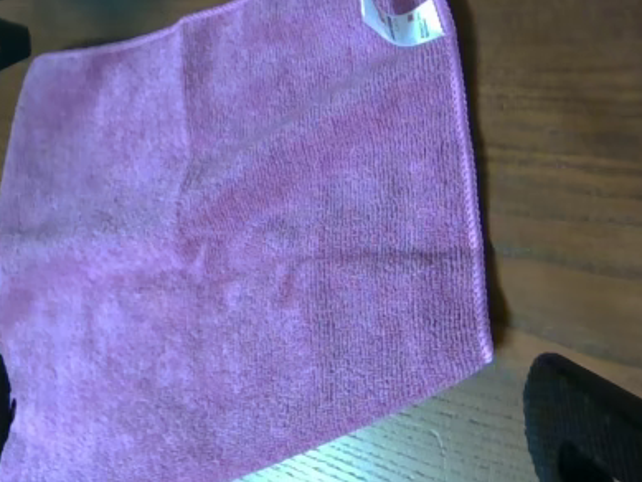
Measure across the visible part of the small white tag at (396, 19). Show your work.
True size ≈ 3.5 cm
Edge pixels: (361, 14), (441, 26)
Apparent size = √((441 - 361)² + (26 - 14)²) = 81 px
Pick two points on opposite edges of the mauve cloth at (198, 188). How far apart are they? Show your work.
True size ≈ 22.5 cm
Edge pixels: (146, 37), (290, 454)
Apparent size = √((290 - 146)² + (454 - 37)²) = 441 px
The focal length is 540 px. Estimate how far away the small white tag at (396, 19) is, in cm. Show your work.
Depth = focal length · true size / apparent size = 540 · 3.5 / 81 = 23.3 cm
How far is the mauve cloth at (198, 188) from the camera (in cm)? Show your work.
Depth = focal length · true size / apparent size = 540 · 22.5 / 441 = 27.6 cm
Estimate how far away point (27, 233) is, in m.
0.32
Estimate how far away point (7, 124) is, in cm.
36.4
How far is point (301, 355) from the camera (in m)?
0.23
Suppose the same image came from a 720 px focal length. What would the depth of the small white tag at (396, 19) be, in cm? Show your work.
Depth = focal length · true size / apparent size = 720 · 3.5 / 81 = 31.1 cm
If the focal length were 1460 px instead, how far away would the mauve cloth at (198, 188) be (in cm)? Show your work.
Depth = focal length · true size / apparent size = 1460 · 22.5 / 441 = 74.5 cm
